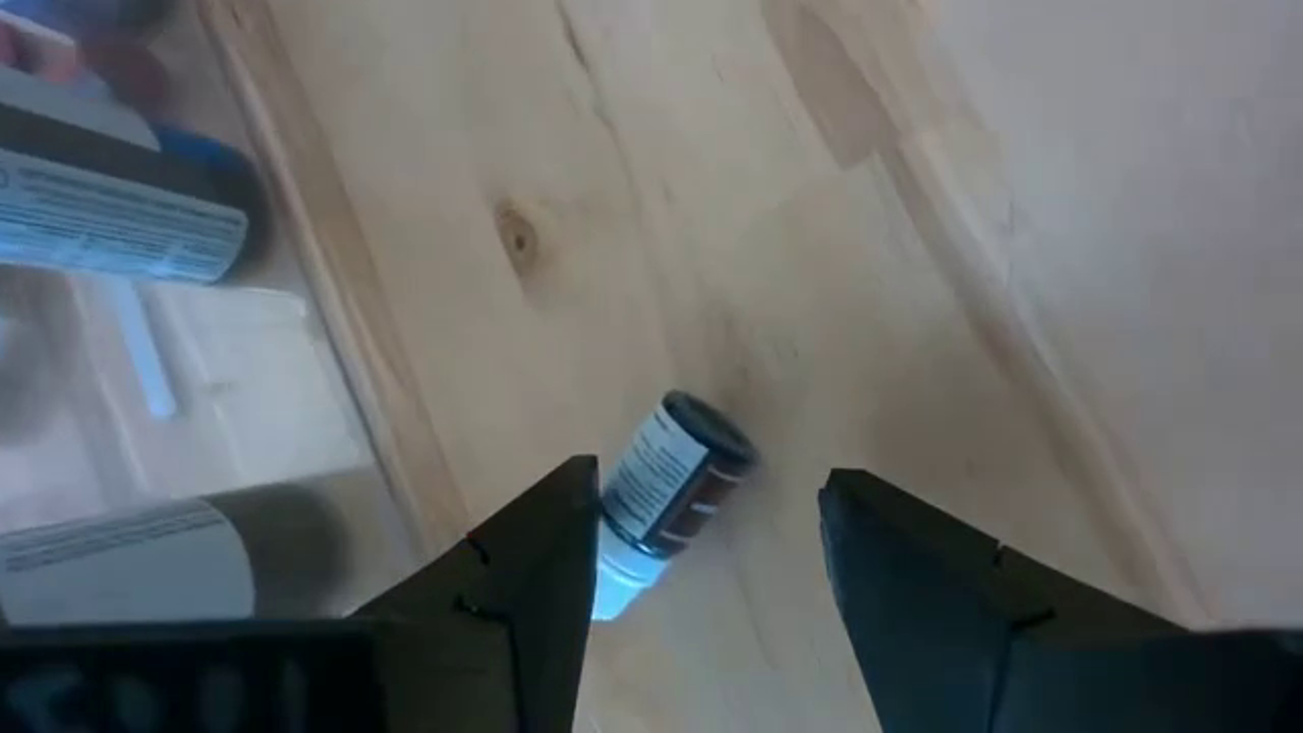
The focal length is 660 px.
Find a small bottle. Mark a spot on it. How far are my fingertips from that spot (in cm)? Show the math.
Where the fingertips would meet: at (718, 488), depth ≈ 11.0 cm
Small bottle: at (689, 459), depth ≈ 10.3 cm
Ahead = object depth - fingertip depth = 10.3 - 11.0 = -0.7 cm
Right of the fingertips ≈ -0.5 cm
Down from the fingertips ≈ -0.6 cm
Total distance = √(ahead² + right² + down²) = √((-0.7)² + (-0.5)² + (-0.6)²) = 1.0 cm
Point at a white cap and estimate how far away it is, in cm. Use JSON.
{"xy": [632, 571], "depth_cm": 11.1}
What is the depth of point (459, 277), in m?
0.139
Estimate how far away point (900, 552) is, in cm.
8.0
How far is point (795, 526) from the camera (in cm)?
11.6
